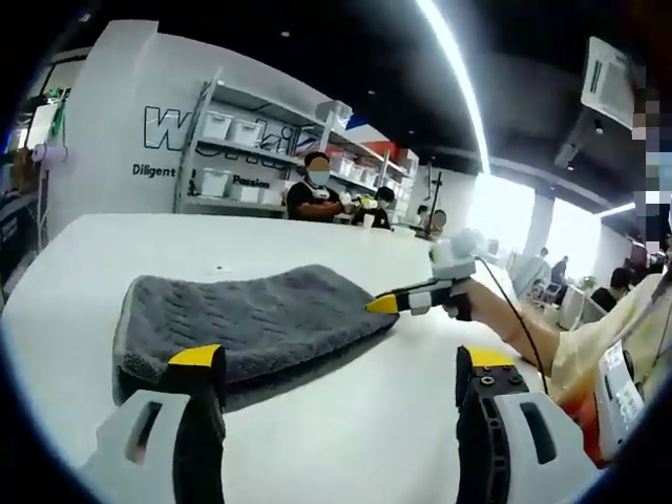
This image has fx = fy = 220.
Query: I'd like to know which is nearer the camera: the spot at pixel <414, 328> or the towel at <242, 320>.
A. the towel at <242, 320>
B. the spot at pixel <414, 328>
Result: A.
Query: Can you tell me which is farther away, the tabletop at <347, 420> or the spot at pixel <323, 230>?
A. the tabletop at <347, 420>
B. the spot at pixel <323, 230>
Result: B.
Query: What depth would a depth sensor at the camera report for the spot at pixel <191, 120>?
A. 3680 mm
B. 1721 mm
Result: B.
Query: Of the spot at pixel <460, 340> and the spot at pixel <356, 114>, which has the smaller depth?
A. the spot at pixel <460, 340>
B. the spot at pixel <356, 114>
Result: A.
